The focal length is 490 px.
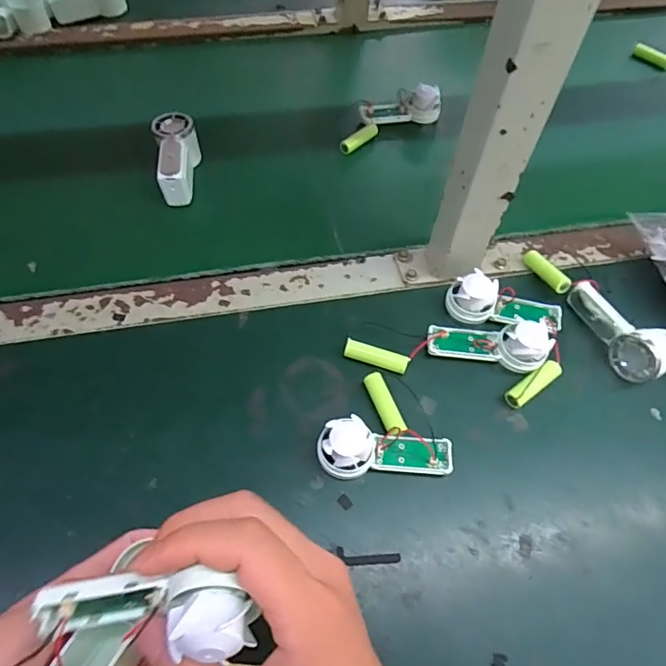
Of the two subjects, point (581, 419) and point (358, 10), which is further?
point (358, 10)

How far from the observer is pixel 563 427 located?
14.73 inches

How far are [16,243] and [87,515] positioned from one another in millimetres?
297

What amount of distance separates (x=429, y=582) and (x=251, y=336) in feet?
0.723

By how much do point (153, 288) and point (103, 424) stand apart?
13.1cm

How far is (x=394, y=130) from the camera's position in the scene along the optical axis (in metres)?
0.569

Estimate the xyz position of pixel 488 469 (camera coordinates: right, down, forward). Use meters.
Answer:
(0.113, 0.100, 0.356)

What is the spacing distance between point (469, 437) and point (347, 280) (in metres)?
0.170

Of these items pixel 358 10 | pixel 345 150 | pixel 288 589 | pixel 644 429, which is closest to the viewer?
pixel 288 589

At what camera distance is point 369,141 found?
1.794ft

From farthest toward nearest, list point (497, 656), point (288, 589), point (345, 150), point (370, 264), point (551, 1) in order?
point (345, 150) > point (370, 264) > point (497, 656) > point (551, 1) > point (288, 589)

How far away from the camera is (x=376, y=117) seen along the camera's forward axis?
1.851 feet

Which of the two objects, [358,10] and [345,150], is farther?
[358,10]

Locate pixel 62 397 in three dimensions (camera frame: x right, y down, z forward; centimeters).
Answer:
(-19.9, 4.8, 35.9)

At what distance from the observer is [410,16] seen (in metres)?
0.687

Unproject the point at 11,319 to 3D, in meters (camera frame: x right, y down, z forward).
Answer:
(-0.261, -0.011, 0.398)

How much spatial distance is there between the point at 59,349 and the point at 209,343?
0.114m

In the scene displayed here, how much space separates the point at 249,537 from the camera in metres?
0.187

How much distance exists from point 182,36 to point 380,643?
730 mm

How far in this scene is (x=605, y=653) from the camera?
30.1 centimetres

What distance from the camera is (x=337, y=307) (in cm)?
41.6

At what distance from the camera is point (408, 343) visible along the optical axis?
1.314 feet
